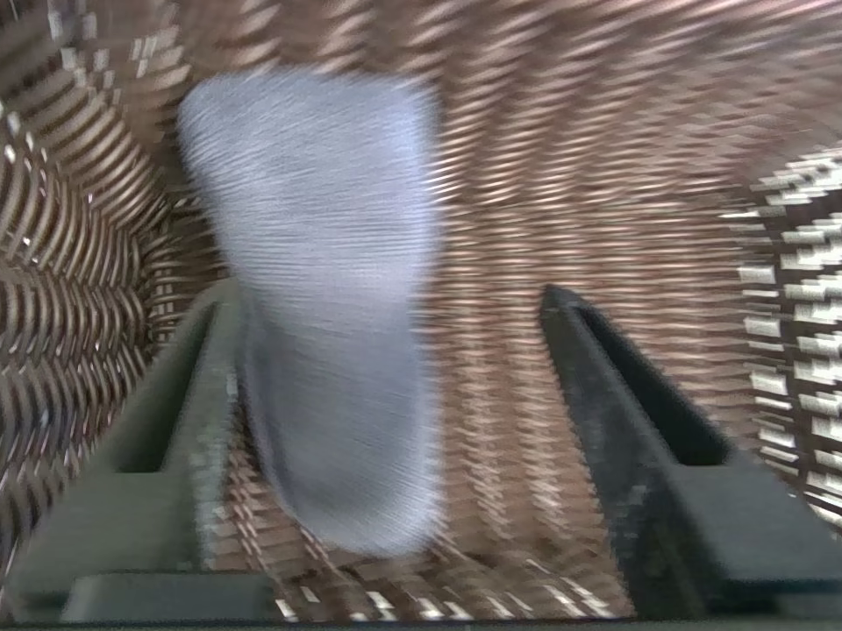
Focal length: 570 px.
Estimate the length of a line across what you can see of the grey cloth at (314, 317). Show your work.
Actual span ≈ 12.2 cm
Edge pixels: (304, 71), (324, 541)
Apparent span = √((324 − 304)² + (541 − 71)²) = 470 px
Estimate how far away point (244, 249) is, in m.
0.13
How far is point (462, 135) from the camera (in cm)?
16.7
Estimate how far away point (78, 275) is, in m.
0.16
